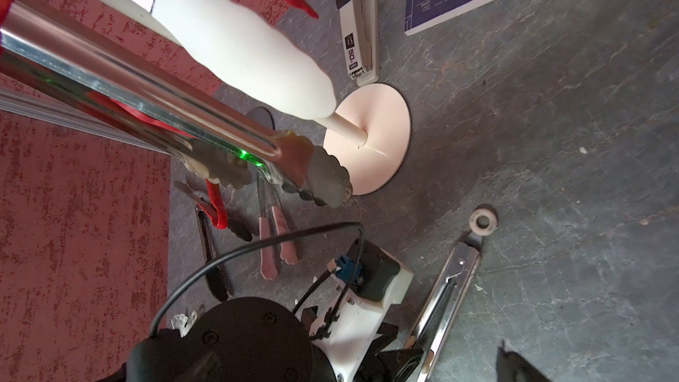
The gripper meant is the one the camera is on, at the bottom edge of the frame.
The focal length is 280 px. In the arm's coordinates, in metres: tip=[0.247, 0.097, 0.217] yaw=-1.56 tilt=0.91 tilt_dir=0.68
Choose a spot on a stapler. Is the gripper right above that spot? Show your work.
Stapler: at (360, 25)
Where the gripper would land: (504, 312)
Gap right in the image ≈ -0.128 m
Gap up in the image ≈ 0.317 m
Image right, in the arm's axes = (cos(yaw), sin(yaw)) = (cos(-1.56), sin(-1.56)) = (0.011, -1.000)
Image up, in the arm's axes = (-sin(yaw), cos(yaw)) = (1.000, 0.011)
Move = gap right × image right + gap up × image up = -0.128 × (0.011, -1.000) + 0.317 × (1.000, 0.011) = (0.316, 0.131) m
Goal = tip + move = (0.247, 0.097) + (0.316, 0.131) = (0.563, 0.228) m
Distance to move = √(0.316² + 0.131²) = 0.342 m
Lined up (within 0.02 m)? 0.342 ≥ 0.02, so no
